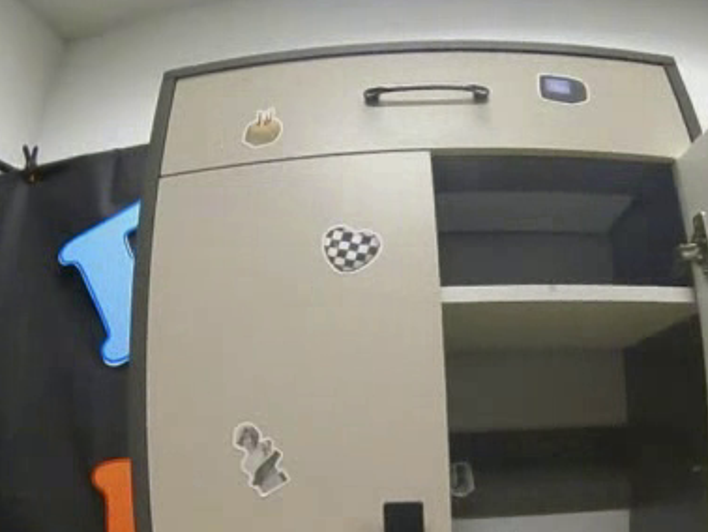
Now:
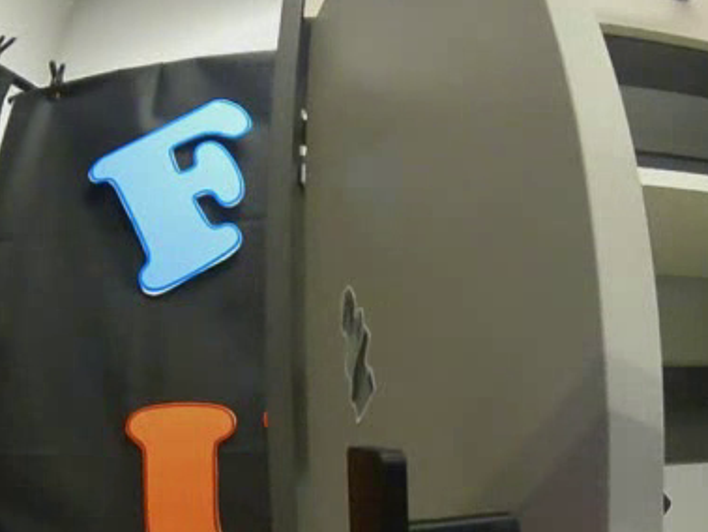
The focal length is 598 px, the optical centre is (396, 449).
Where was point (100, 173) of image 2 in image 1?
[68, 256]
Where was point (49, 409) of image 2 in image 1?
[32, 460]
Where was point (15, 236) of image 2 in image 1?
[0, 311]
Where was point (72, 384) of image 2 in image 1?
[48, 440]
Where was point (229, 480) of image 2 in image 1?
hidden
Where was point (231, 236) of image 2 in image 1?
hidden
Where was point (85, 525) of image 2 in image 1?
out of view
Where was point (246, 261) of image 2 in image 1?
hidden
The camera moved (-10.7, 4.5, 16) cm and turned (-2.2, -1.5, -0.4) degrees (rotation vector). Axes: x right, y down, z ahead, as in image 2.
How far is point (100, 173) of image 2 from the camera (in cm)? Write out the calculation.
Match in image 1: (68, 256)
Lens distortion: too large to triangulate
Depth by eye ≈ 71.9 cm
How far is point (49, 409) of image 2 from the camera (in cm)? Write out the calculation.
Match in image 1: (32, 460)
Lens distortion: too large to triangulate
Depth by eye ≈ 71.9 cm
